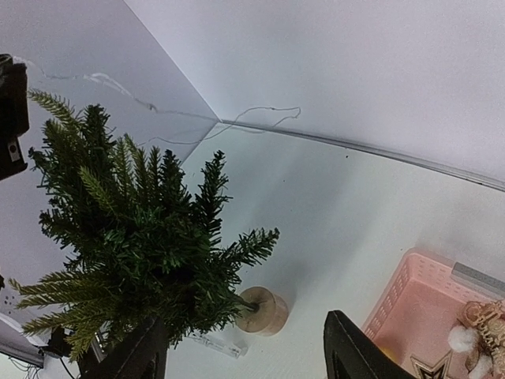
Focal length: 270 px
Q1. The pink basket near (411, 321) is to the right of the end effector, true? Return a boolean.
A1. True

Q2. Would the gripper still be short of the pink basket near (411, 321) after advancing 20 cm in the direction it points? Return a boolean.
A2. False

